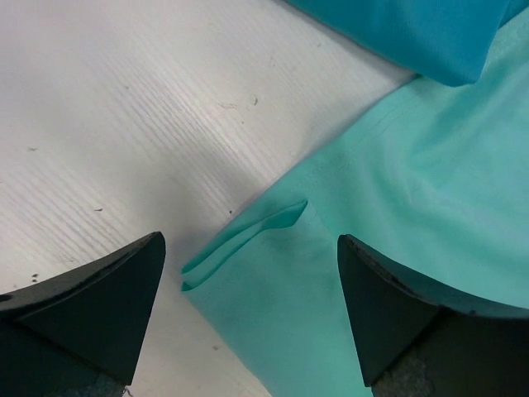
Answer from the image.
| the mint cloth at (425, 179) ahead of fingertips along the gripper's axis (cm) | 8.1 |
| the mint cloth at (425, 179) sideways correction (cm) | right: 12.1 |
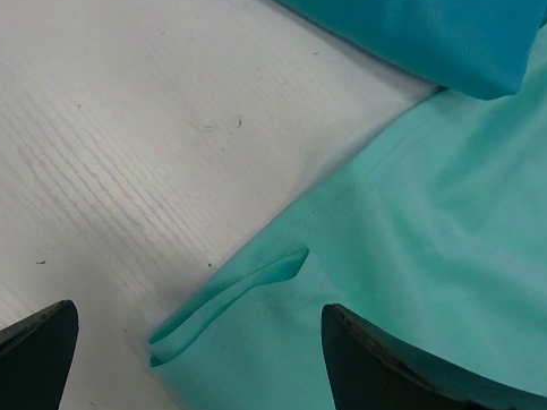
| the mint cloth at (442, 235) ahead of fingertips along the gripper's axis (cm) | 8.6 |
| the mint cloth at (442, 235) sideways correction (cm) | right: 12.9 |
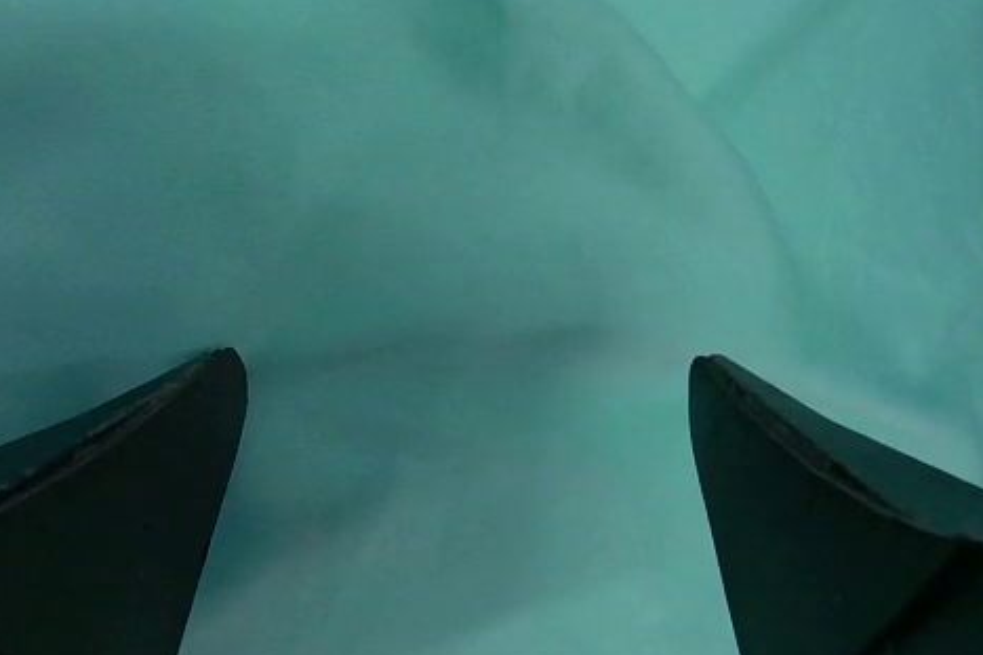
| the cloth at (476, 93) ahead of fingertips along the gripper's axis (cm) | 5.5 |
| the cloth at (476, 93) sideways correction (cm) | right: 0.1 |
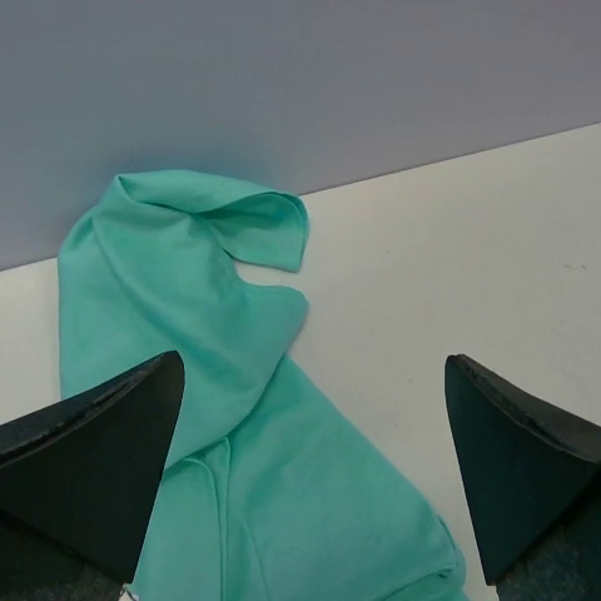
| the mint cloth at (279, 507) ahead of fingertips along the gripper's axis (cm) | 2.1 |
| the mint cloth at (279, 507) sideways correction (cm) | left: 3.0 |
